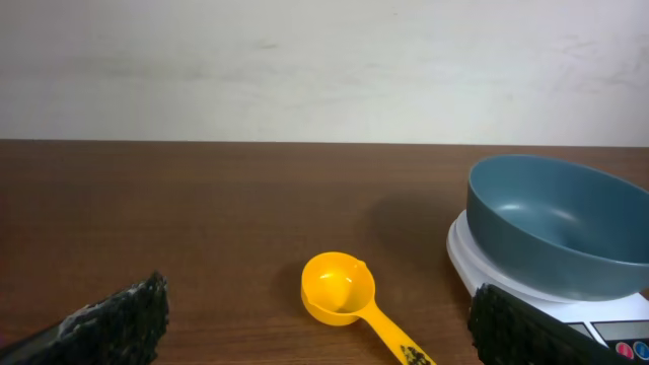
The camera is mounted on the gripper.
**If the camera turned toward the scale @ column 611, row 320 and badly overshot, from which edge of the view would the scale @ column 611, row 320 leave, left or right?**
left

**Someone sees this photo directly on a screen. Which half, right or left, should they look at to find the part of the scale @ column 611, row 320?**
right

